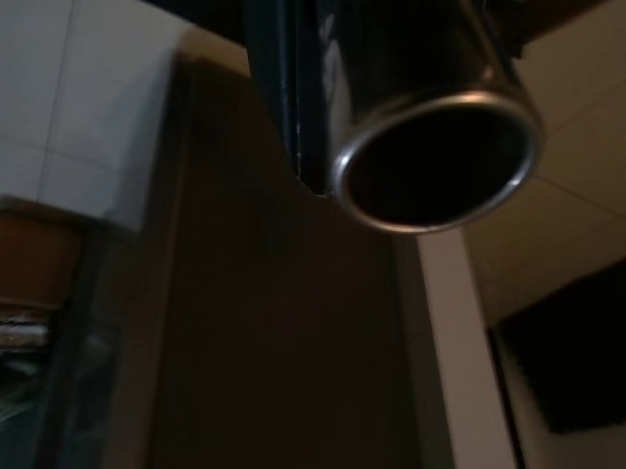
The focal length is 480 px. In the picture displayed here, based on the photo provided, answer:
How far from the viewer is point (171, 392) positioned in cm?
60.4

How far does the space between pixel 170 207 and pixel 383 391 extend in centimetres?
47.4

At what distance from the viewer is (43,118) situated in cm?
102.0

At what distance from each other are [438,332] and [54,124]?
0.93 meters

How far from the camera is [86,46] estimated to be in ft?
2.90

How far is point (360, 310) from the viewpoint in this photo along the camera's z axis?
860 mm

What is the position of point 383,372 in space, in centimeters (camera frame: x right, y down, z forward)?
(12.2, 24.3, 83.1)

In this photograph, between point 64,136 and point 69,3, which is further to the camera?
point 64,136

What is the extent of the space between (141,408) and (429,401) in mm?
488

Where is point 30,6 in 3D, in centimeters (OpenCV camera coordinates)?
(-50.2, -40.6, 82.1)

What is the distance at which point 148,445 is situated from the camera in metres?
0.56

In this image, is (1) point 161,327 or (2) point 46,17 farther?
(2) point 46,17

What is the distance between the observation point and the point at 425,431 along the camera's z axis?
0.81 meters

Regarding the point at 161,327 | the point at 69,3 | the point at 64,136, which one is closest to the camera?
the point at 161,327

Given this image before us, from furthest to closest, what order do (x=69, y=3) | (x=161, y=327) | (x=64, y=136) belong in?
(x=64, y=136), (x=69, y=3), (x=161, y=327)

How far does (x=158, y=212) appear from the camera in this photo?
72.4cm

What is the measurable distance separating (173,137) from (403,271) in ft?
1.63

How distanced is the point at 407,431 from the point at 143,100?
0.84 metres

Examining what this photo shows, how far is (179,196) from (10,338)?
808 millimetres

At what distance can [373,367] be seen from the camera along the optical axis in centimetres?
82.5

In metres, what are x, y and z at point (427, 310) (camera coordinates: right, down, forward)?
(0.209, 0.140, 0.870)

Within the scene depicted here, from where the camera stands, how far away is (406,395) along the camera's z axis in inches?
32.99
